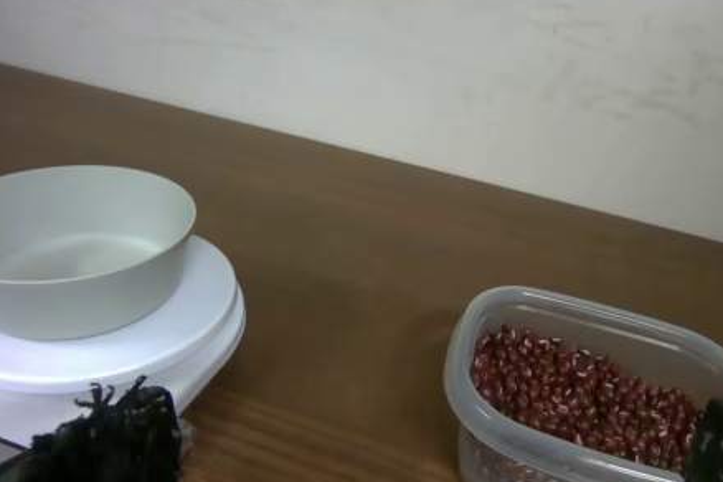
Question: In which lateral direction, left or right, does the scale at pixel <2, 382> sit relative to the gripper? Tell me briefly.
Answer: Hmm, left.

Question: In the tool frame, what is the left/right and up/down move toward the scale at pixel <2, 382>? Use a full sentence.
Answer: It's 205 mm left and 98 mm down in the gripper's frame.

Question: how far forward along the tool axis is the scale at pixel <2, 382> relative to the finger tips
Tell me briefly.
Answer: Roughly 120 mm ahead of the tips.

